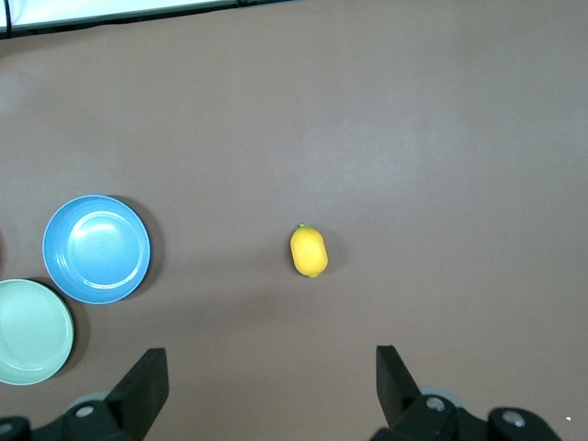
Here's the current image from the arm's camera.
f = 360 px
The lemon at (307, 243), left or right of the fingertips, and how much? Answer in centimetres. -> 3.3 centimetres to the right.
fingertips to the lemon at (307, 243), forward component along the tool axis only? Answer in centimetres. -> 41.6 centimetres.
